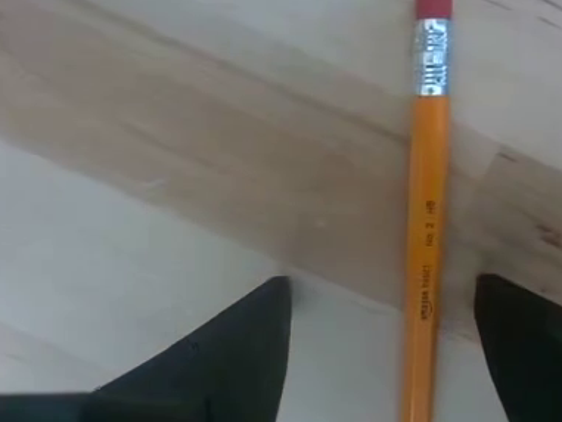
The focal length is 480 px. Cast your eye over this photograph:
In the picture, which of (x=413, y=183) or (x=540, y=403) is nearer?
(x=540, y=403)

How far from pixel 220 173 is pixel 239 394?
0.049 meters

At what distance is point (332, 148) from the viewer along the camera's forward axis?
0.099m

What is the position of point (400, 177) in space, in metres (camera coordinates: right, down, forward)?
(0.025, -0.007, 0.099)

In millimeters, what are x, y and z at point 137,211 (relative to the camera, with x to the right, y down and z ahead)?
(-31, 0, 110)

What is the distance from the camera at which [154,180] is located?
0.108m

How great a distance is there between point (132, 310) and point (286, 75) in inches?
2.55

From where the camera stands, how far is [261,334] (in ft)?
0.265

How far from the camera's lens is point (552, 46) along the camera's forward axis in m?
0.087

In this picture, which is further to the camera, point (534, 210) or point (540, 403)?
point (534, 210)

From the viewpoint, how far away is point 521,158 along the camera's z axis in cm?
9.3

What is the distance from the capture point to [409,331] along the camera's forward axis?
106mm

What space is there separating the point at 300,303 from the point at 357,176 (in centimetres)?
3.2

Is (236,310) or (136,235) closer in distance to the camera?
(236,310)

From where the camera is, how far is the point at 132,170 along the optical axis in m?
0.108

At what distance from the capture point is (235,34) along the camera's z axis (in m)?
0.097

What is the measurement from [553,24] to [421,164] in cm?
3.7

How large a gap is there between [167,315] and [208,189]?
32 mm

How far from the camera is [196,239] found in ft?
0.359

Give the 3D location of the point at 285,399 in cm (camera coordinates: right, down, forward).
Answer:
(0.1, 4.5, 11.6)
